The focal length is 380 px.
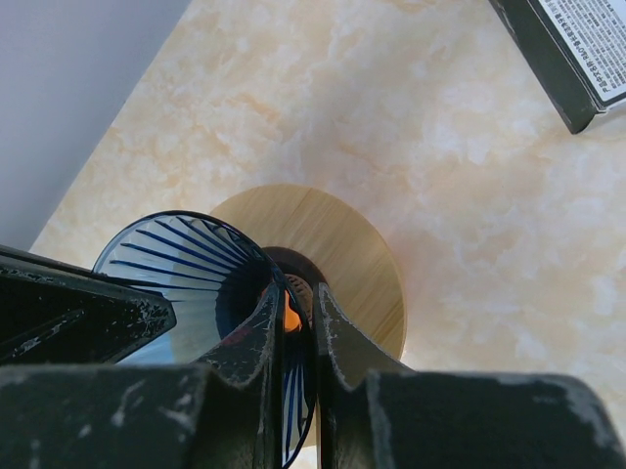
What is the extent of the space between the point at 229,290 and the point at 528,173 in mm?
226

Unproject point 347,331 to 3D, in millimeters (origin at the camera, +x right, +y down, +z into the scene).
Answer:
(9, 23, 95)

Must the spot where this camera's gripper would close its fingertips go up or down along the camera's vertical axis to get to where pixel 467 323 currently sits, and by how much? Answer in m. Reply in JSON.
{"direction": "down", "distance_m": 0.042}

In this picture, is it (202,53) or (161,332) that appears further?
(202,53)

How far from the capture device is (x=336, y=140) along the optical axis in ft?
1.067

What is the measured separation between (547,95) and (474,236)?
0.374ft

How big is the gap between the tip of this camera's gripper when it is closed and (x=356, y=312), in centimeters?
2.7

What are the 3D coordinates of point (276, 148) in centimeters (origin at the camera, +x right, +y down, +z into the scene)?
(-3.3, -8.1, 34.5)

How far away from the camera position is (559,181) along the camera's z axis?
265 millimetres

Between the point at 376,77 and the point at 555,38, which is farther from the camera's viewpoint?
the point at 376,77

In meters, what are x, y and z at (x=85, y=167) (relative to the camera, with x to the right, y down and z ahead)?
(-0.254, -0.078, 0.425)

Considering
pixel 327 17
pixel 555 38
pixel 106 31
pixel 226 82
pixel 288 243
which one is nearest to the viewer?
pixel 288 243

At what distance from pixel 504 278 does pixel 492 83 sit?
0.481ft

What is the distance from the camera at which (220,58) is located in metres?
0.377

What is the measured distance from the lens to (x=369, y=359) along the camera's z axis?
0.078 metres

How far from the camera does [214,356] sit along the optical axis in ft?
0.260

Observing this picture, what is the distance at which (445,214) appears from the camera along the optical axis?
0.289 meters

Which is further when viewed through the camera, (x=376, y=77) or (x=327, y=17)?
(x=327, y=17)

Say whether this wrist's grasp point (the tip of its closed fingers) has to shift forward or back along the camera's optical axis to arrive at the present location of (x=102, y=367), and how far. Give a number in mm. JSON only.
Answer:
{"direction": "back", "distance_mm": 115}

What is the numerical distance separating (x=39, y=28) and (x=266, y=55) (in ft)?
0.716

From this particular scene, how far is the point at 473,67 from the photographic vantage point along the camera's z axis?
29.3 cm

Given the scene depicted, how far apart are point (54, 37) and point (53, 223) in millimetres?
195

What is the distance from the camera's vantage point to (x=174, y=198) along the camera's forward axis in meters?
0.378

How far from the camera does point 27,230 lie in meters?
0.474

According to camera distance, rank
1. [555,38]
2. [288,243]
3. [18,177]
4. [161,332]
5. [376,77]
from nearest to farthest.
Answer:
[161,332] → [288,243] → [555,38] → [376,77] → [18,177]

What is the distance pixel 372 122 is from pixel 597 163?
0.162 meters

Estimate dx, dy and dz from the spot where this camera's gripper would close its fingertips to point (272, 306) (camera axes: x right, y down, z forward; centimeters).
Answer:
(-0.8, 0.0, -3.5)
